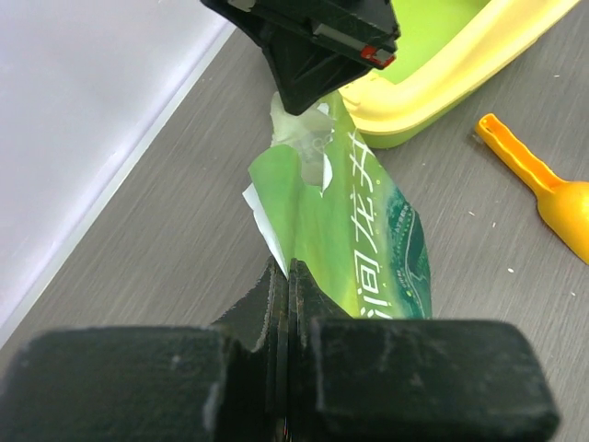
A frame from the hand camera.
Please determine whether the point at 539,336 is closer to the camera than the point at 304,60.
no
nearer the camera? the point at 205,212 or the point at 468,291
Between the point at 205,212 and the point at 468,291, the lens is nearest to the point at 468,291.
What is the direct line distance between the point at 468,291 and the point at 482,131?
The direct distance between the point at 468,291 and the point at 482,131 works out to 190 millimeters.
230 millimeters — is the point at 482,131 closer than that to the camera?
no
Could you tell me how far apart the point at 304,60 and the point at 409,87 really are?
The direct distance between the point at 304,60 and the point at 409,87 works out to 199 millimeters.
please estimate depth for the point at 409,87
From the viewpoint of this photo, the point at 409,87 is 371 millimeters away.
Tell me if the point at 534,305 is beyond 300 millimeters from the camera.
yes
